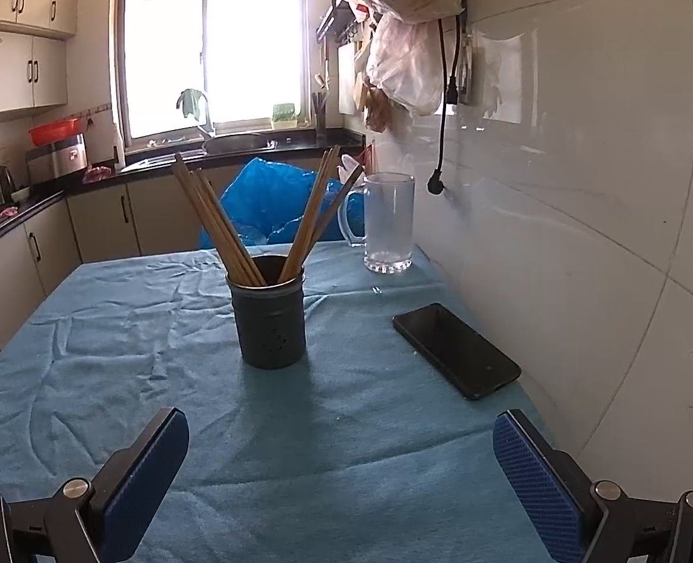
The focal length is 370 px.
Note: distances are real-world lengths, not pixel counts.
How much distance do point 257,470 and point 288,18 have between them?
2250 millimetres

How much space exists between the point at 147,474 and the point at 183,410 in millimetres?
281

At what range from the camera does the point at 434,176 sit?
2.527 ft

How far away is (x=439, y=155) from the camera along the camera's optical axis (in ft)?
2.476

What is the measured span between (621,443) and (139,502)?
0.473m

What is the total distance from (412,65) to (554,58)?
1.298 ft

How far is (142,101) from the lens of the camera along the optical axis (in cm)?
179.4

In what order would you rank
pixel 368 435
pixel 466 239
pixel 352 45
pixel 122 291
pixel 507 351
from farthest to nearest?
1. pixel 352 45
2. pixel 466 239
3. pixel 507 351
4. pixel 122 291
5. pixel 368 435

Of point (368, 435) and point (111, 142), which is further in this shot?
point (111, 142)

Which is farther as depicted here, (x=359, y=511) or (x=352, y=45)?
(x=352, y=45)

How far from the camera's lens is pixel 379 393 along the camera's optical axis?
0.352 metres

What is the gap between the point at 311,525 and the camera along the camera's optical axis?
0.728 feet

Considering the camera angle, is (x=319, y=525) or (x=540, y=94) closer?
(x=319, y=525)

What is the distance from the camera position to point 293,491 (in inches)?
9.79

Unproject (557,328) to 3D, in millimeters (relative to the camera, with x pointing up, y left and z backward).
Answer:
(-62, -299, -453)

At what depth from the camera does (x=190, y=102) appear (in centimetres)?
160.7

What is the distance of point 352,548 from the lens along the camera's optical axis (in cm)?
20.6

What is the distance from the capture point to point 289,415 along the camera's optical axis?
0.323 meters

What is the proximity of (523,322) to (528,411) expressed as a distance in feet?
0.817

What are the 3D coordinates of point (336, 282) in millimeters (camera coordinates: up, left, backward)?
(-2, 15, -561)

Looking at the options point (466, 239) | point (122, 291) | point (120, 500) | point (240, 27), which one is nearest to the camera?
point (120, 500)

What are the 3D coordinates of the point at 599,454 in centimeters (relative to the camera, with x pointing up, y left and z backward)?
(-21.4, -32.7, -34.7)

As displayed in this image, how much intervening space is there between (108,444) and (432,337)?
37.3 cm
